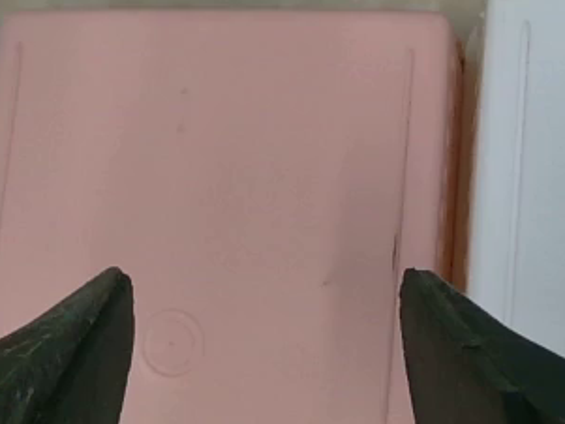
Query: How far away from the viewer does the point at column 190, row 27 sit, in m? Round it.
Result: 0.29
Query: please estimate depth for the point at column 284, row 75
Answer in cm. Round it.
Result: 28
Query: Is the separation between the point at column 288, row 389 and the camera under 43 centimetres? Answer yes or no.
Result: Yes
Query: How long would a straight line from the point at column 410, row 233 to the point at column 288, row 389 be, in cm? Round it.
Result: 7
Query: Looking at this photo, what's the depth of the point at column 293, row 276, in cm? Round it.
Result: 27
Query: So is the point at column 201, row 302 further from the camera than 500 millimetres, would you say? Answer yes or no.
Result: No
